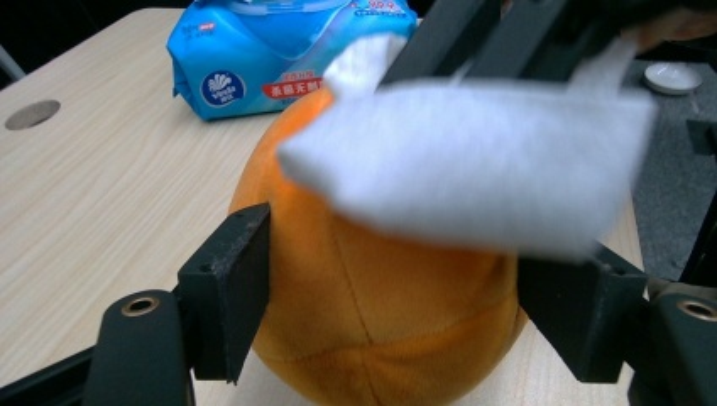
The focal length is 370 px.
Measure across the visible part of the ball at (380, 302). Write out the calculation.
True size ≈ 7.7 cm
Edges: (242, 176), (472, 386)
Size in pixels = √((472 − 242)² + (386 − 176)²) = 311 px
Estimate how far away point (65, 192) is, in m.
0.278
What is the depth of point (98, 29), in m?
1.190
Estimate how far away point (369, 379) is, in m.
0.082
